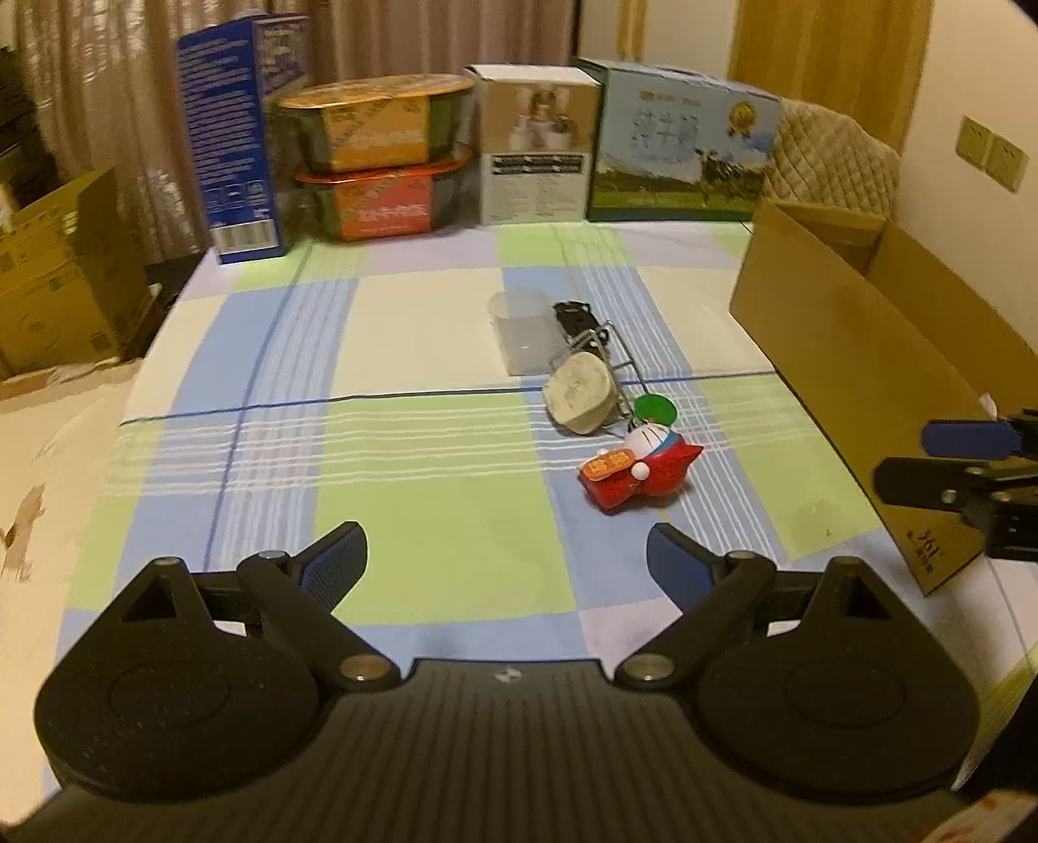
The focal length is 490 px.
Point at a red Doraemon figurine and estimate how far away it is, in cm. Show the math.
Position in the image: (654, 458)
Endpoints: (594, 499), (684, 439)
Size in pixels = √((684 − 594)² + (499 − 439)²) = 108 px
Real size ≈ 6.6 cm
Depth = focal length × real size / size in pixels = 490 × 6.6 / 108 = 29.9 cm
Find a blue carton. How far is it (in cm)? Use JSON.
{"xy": [235, 69], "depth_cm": 32.5}
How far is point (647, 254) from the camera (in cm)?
52.1
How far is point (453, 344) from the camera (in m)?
0.399
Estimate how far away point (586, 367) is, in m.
0.327
